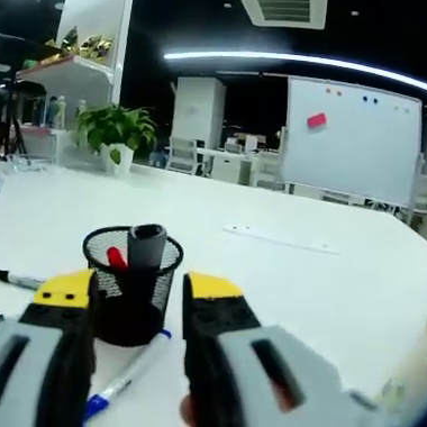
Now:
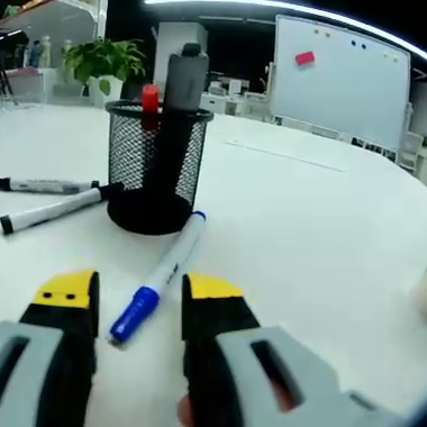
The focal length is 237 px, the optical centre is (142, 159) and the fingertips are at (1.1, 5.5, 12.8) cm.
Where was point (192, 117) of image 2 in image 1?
[156, 272]
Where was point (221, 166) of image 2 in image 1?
[220, 258]
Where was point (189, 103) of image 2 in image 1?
[151, 262]
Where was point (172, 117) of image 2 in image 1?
[137, 272]
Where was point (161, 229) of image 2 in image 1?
[132, 340]
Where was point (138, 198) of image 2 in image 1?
[119, 306]
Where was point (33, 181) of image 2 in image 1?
[27, 279]
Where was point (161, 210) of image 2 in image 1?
[136, 319]
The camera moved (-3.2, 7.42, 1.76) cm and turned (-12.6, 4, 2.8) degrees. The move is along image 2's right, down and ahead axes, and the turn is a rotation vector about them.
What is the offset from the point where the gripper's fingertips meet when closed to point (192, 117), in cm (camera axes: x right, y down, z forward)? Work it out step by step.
In image 1: (156, 272)
Lens distortion: too large to triangulate
Depth by eye ≈ 15.3 cm
Right of the camera = (x - centre x) * depth / focal length = (192 - 142) * 15.3 / 237 = 3.2 cm
Down from the camera = (y - centre y) * depth / focal length = (117 - 159) * 15.3 / 237 = -2.7 cm
From the fingertips = (right, down, depth) - fingertips = (3.2, -2.7, 15.3) - (1.1, 5.5, 12.8) = (2.1, -8.2, 2.5) cm
Would closing now pinch that exact spot? no
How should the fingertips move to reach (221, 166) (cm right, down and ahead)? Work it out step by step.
In image 1: (220, 258)
Lens distortion: too large to triangulate
Depth by eye ≈ 35.5 cm
Right of the camera ≈ 12.4 cm
Down from the camera ≈ 1.1 cm
From the fingertips = (right, down, depth) - fingertips = (12.4, 1.1, 35.5) - (1.1, 5.5, 12.8) = (11.3, -4.4, 22.7) cm
Would closing now pinch that exact spot? no
